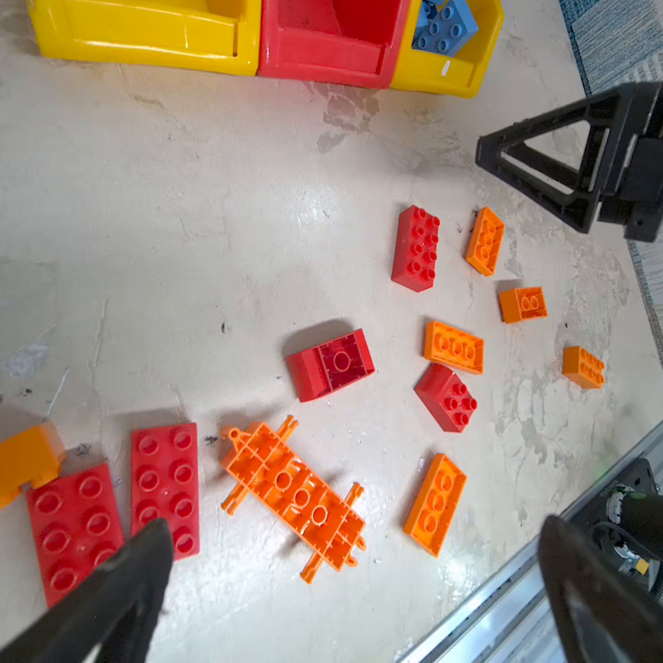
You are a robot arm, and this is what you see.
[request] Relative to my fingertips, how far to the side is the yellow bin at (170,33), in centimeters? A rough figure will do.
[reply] Left 11 cm
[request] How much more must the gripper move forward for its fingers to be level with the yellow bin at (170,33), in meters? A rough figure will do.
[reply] 0.20 m
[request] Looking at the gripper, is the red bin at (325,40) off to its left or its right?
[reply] Left
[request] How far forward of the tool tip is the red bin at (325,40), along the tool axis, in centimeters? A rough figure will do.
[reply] 25 cm
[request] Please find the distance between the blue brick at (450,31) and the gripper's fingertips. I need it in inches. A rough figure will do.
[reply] 16 in
